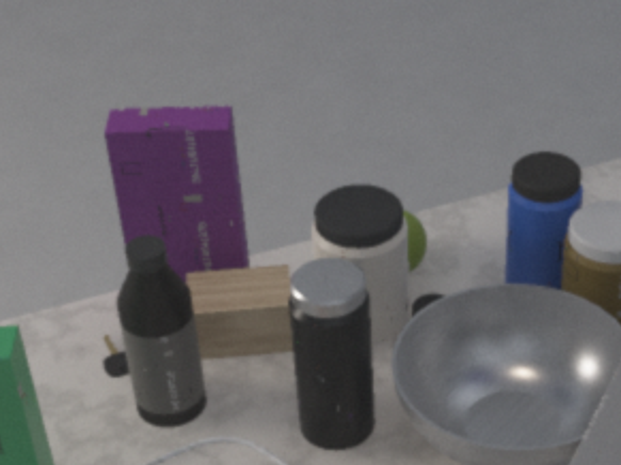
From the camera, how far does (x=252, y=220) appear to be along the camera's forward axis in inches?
97.80

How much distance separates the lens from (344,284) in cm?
103.3

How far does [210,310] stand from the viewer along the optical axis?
1178mm

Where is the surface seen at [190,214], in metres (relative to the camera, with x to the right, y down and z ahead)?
(-0.099, -0.015, 1.201)

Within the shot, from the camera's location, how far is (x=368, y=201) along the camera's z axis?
1173 mm

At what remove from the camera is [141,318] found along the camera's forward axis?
1078 millimetres

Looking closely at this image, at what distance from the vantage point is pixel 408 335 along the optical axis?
1.119 meters

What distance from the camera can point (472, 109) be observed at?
2.727m

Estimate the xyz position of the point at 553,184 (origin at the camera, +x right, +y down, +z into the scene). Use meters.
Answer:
(0.198, -0.039, 1.163)

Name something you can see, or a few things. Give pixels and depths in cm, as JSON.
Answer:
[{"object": "box", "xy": [180, 184], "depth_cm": 118.3}, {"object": "bottle", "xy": [161, 338], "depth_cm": 108.7}, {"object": "jar", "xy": [611, 261], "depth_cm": 113.0}]

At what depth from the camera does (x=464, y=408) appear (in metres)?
1.134
